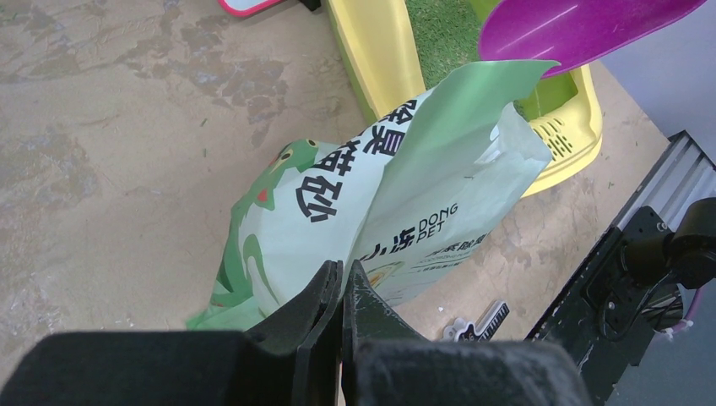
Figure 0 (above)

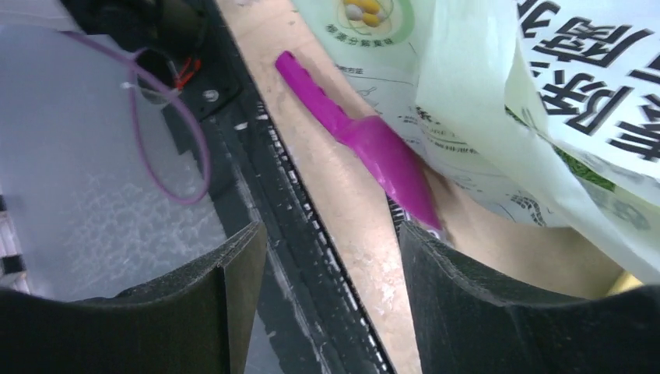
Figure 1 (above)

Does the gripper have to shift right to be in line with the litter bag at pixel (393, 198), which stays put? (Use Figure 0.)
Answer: Yes.
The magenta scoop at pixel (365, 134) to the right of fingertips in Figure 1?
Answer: Yes.
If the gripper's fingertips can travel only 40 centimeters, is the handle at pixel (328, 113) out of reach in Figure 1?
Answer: No.
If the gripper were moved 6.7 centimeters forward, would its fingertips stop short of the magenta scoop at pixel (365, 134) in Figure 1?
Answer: Yes.
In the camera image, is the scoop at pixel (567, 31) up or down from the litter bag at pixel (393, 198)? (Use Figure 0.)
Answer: Up.
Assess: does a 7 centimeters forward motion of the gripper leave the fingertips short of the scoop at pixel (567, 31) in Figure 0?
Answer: Yes.
